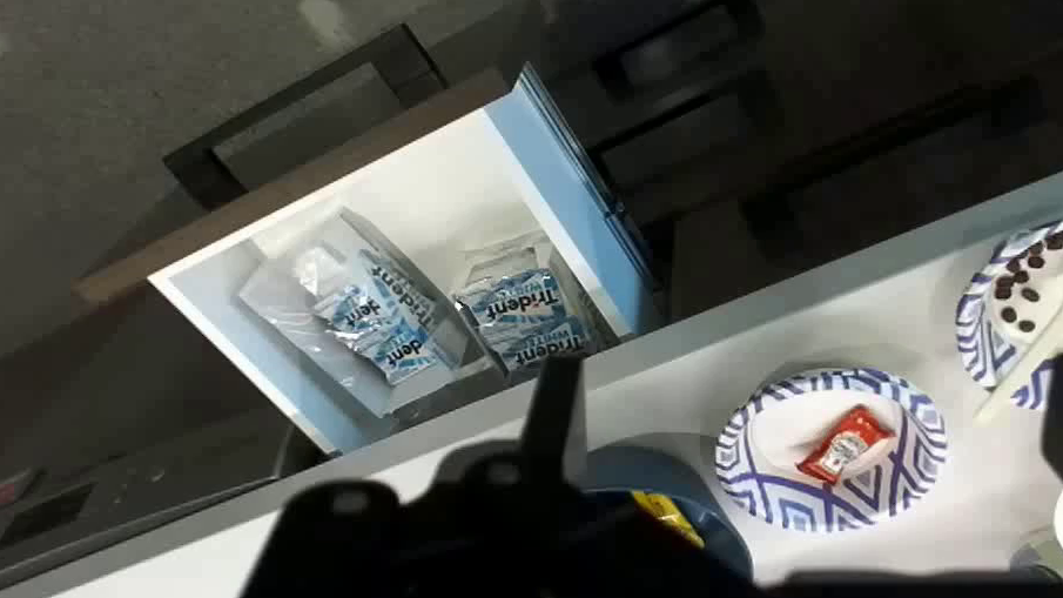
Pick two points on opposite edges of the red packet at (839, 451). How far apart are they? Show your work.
True span ≈ 6.1 cm
Endpoints: (813, 476), (876, 419)
Span in pixels = √((876 - 813)² + (476 - 419)²) = 85 px
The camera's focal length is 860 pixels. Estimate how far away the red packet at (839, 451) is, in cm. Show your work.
Depth = focal length · true span / span in pixels = 860 · 6.1 / 85 = 61.7 cm
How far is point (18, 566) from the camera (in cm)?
80.4
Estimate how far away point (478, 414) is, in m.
0.612
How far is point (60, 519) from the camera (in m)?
0.845
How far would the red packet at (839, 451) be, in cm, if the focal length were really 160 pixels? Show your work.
Depth = focal length · true span / span in pixels = 160 · 6.1 / 85 = 11.5 cm
